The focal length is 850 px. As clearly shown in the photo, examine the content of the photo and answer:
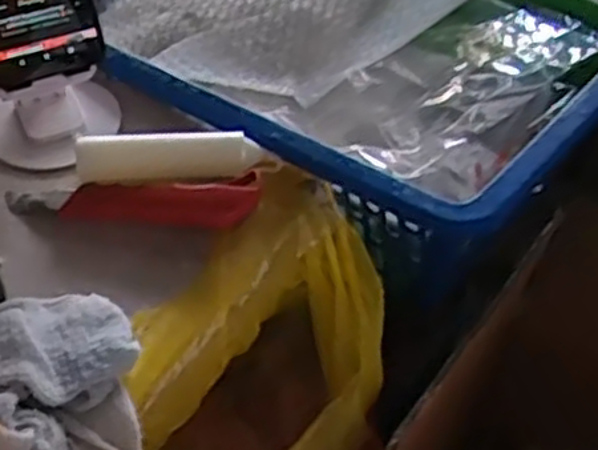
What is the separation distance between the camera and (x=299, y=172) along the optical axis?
54.9 centimetres

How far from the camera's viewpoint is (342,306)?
1.833ft

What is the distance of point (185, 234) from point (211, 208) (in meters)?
0.023

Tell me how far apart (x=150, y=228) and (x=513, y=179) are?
221mm

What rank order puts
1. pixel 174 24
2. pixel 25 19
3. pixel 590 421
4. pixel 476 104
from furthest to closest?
pixel 590 421 > pixel 174 24 > pixel 476 104 > pixel 25 19

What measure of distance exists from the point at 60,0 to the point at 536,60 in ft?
1.256

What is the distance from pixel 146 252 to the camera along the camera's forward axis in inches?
20.40

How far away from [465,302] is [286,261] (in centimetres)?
58.9

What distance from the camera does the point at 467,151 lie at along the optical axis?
666 millimetres

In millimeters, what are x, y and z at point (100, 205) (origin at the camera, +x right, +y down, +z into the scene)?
(-126, -12, 531)

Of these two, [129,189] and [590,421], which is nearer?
[129,189]

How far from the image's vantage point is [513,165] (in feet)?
1.736

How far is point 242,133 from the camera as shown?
55.4 cm

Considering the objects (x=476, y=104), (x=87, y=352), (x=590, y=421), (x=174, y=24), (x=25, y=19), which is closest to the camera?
(x=87, y=352)

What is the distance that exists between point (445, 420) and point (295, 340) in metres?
0.342

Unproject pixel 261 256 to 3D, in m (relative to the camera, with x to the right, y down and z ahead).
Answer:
(-0.023, 0.019, 0.519)

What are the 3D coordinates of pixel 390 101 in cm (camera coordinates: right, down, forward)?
(7.5, -10.2, 71.6)

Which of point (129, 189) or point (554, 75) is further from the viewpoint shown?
point (554, 75)

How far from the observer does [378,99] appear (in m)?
0.715

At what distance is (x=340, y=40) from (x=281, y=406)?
29.8 cm

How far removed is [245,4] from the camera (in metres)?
0.749

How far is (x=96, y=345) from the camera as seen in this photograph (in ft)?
1.441

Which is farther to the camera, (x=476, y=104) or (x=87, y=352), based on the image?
(x=476, y=104)
